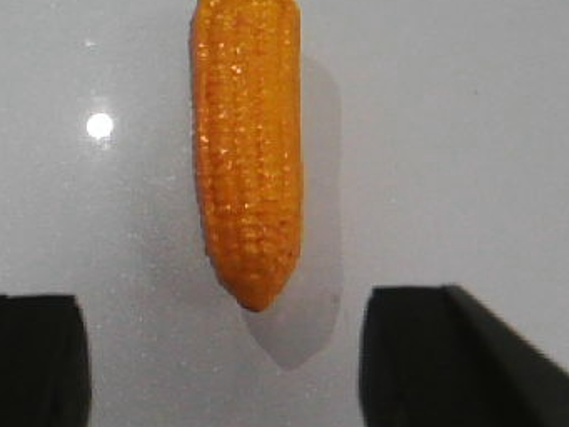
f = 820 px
(1) Am I right that the surface at (x=508, y=200) is closer to the camera than the surface at (x=424, y=377), or not?
Solution: nope
(2) Could you estimate how far the surface at (x=501, y=170) is from the camera, in inches? Round it. Say it as you would aloud.
Solution: thirteen inches
(3) Say the depth of the surface at (x=322, y=254). Report lengths in inches. Round it. Say it as you would aloud.
Solution: thirteen inches
(4) Please compute the straight-line distance between the surface at (x=508, y=200) and the surface at (x=424, y=377). Report lengths in inches. Round it. Say it as you would aloud.
Solution: ten inches
(5) distance camera the surface at (x=399, y=256)
Report lengths in inches. Round it. Say it as you would aloud.
Solution: thirteen inches
